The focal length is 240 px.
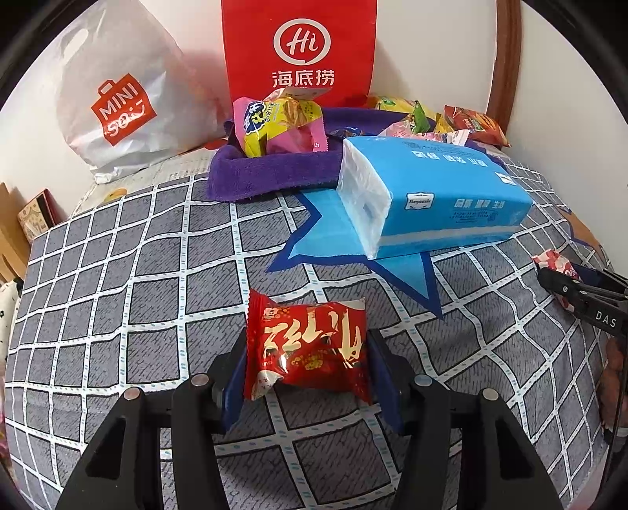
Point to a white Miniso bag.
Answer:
(121, 99)

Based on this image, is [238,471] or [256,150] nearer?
[238,471]

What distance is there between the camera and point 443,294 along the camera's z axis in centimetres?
13.9

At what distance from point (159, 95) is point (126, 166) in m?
0.126

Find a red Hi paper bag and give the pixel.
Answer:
[298,50]

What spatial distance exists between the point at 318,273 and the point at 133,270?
0.461ft

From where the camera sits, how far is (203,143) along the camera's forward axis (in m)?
0.315

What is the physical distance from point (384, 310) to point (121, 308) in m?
0.174

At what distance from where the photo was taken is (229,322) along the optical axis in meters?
0.128

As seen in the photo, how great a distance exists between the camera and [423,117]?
0.949 feet

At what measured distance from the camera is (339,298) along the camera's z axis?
5.44 inches

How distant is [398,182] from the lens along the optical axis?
0.121 m

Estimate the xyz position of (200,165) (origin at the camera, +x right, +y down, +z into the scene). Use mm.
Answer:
(-139, -136, 263)

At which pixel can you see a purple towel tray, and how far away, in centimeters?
[274, 172], 18.2 centimeters

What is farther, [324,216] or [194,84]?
[194,84]

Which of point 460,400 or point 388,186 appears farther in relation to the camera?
point 388,186

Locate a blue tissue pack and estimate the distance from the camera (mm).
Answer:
[435,196], 120 mm

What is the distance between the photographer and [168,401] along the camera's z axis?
0.065m

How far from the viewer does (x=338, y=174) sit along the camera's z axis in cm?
19.6

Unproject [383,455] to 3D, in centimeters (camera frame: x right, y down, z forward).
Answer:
(3.2, 8.0, 7.9)

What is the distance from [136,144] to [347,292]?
1.164ft

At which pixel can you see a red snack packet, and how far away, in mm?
(307, 349), 96 mm
